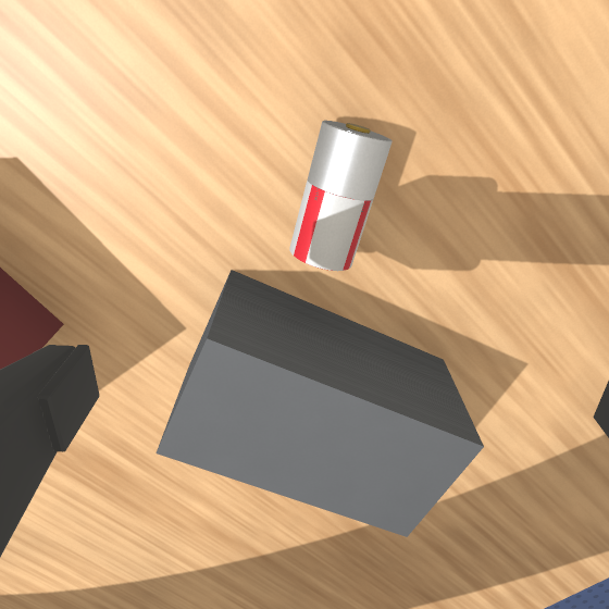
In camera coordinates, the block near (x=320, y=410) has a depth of 17.1 cm.
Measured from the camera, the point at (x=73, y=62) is 17.3 cm away.
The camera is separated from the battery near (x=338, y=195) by 16.8 cm.
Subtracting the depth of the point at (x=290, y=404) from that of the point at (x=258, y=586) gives 14.1 cm.
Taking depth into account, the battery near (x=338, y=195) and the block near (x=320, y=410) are 7.7 cm apart.
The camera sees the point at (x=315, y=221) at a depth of 17.5 cm.
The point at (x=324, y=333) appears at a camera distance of 19.8 cm.
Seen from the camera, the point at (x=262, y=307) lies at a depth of 19.3 cm.
